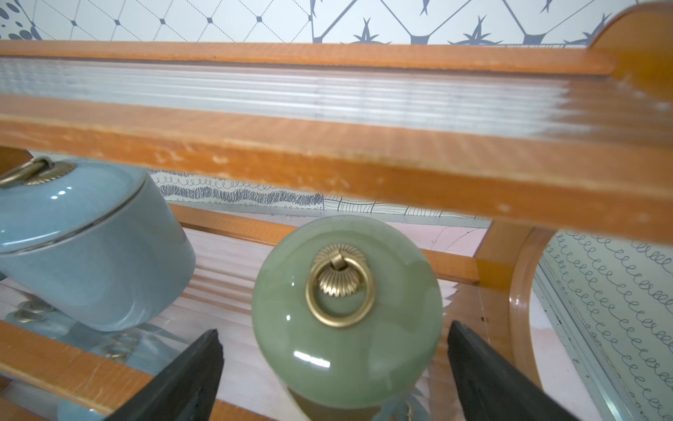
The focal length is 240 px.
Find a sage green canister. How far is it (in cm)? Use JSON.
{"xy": [347, 297], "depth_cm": 7.8}
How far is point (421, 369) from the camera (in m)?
0.079
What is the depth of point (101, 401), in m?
0.128
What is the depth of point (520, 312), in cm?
12.9
